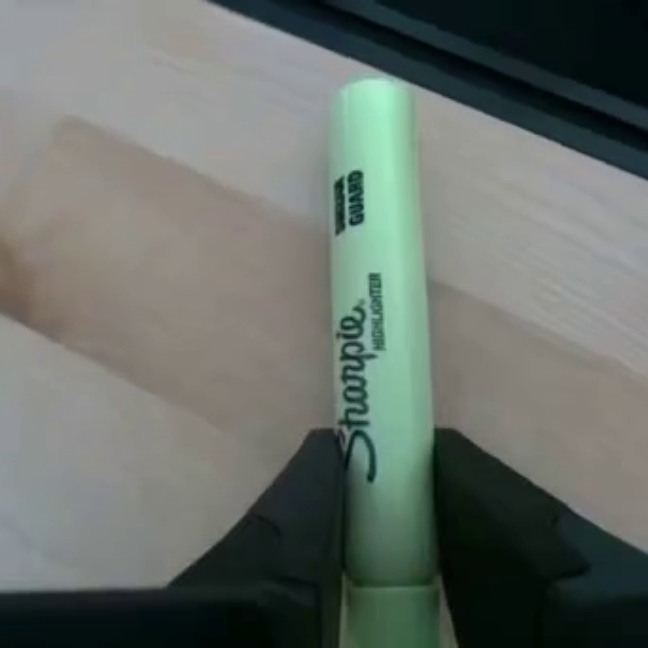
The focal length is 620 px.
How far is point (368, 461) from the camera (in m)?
0.094
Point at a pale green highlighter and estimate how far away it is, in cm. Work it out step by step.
Location: (379, 283)
Edges: (335, 381), (428, 378)
Span in pixels = √((428 − 335)² + (381 − 378)²) = 93 px
Real span ≈ 1.5 cm
Distance from the camera = focal length × real span / span in pixels = 620 × 1.5 / 93 = 10.0 cm
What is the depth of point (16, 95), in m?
0.136
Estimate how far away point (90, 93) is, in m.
0.136
